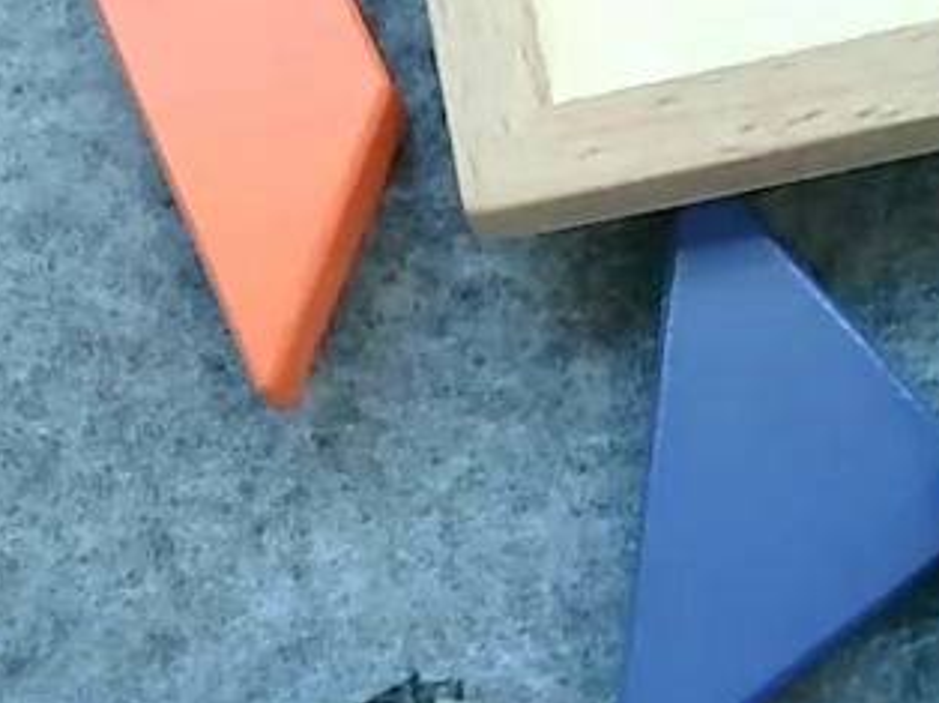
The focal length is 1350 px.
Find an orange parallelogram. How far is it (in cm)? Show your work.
Pixel: (249, 58)
Edge pixels: (151, 139), (374, 46)
Span in pixels = √((374 − 151)² + (139 − 46)²) = 242 px
Physical span ≈ 2.6 cm
Distance from the camera = focal length × physical span ÷ span in pixels = 1350 × 2.6 ÷ 242 = 14.5 cm
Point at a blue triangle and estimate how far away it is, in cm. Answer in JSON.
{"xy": [808, 489], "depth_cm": 12.5}
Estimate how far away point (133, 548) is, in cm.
14.8
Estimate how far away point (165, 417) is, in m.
0.149
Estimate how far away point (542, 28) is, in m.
0.140
